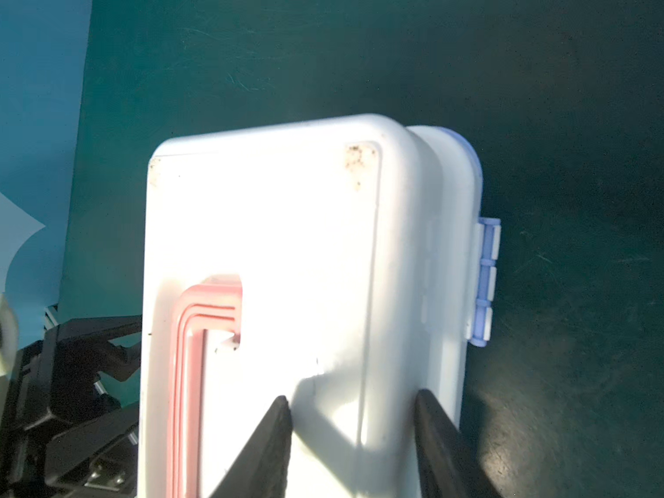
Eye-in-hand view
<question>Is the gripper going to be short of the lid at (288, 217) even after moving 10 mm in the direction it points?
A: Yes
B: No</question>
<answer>A</answer>
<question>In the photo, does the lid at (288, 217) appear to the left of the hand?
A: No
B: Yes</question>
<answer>B</answer>
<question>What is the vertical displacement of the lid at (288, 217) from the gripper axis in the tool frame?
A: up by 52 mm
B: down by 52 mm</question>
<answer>A</answer>
